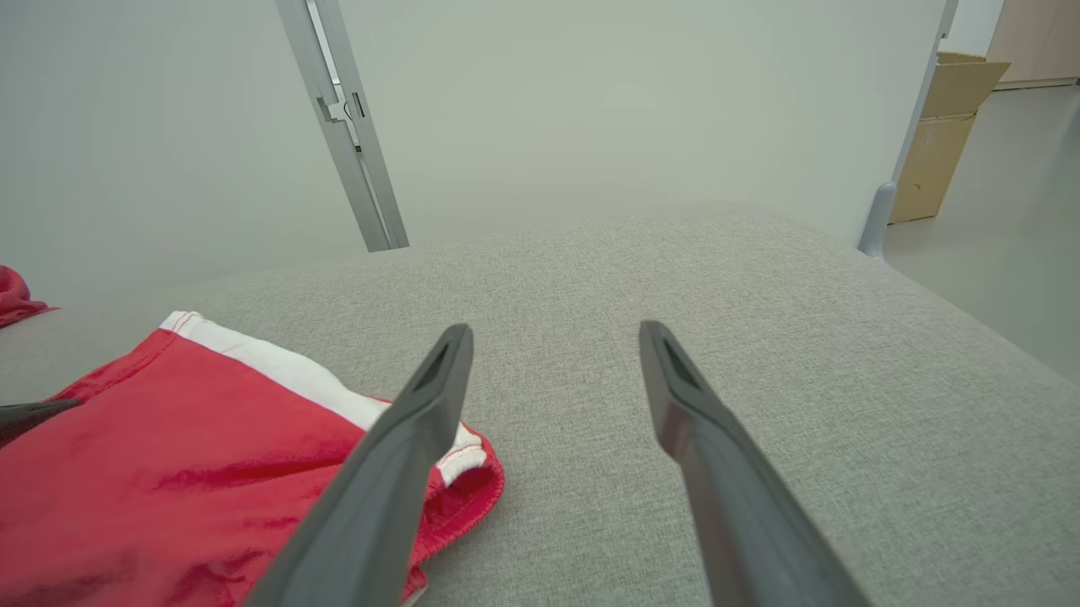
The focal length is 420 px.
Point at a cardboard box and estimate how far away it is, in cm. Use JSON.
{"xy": [965, 77], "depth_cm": 95.1}
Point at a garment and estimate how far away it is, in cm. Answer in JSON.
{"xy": [163, 483], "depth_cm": 19.8}
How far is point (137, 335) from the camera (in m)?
0.343
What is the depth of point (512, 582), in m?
0.168
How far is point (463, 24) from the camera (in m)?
0.593
